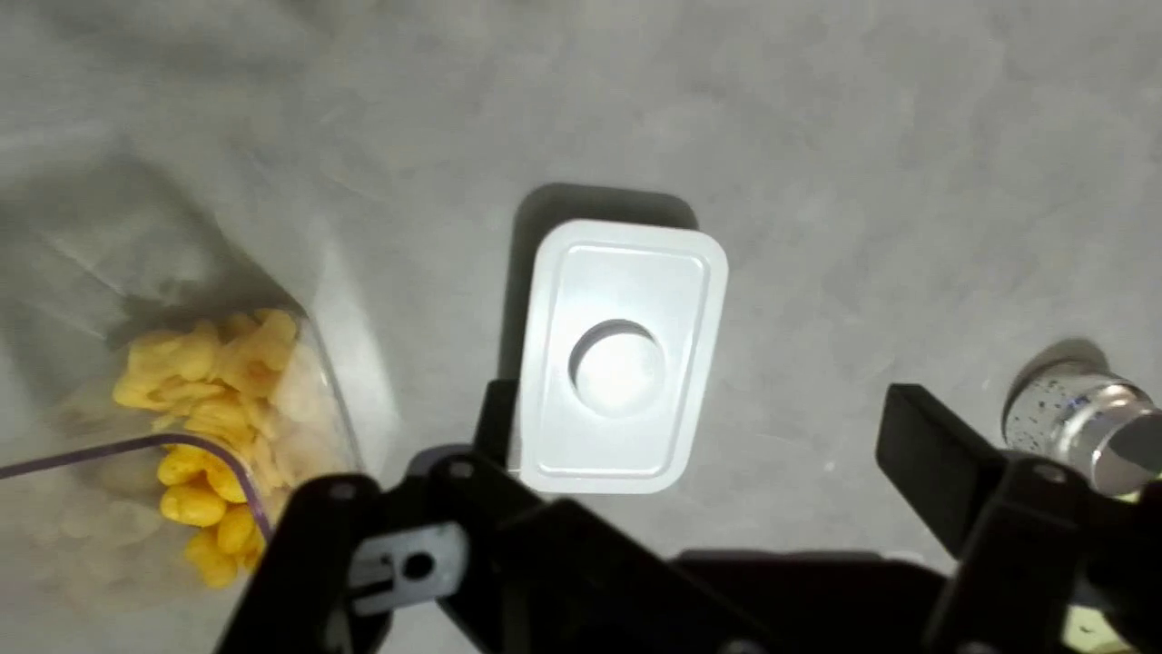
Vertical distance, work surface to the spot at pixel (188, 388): 49 mm
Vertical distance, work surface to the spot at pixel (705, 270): 31 mm
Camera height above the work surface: 353 mm
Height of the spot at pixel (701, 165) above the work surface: 0 mm
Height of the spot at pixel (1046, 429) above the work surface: 31 mm
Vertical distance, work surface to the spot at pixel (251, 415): 56 mm
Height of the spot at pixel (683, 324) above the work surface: 30 mm
